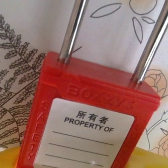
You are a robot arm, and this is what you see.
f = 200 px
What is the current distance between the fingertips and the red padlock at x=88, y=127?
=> ~1.3in
